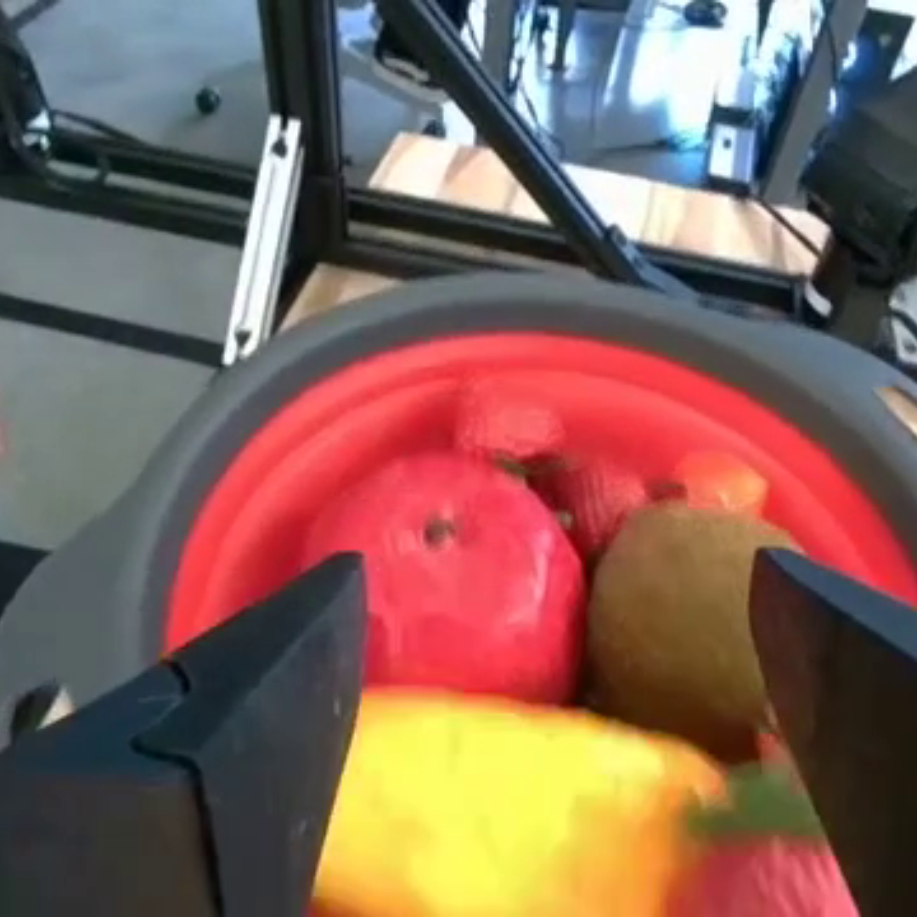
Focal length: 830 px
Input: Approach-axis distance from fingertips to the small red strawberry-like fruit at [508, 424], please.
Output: around 12.5 cm
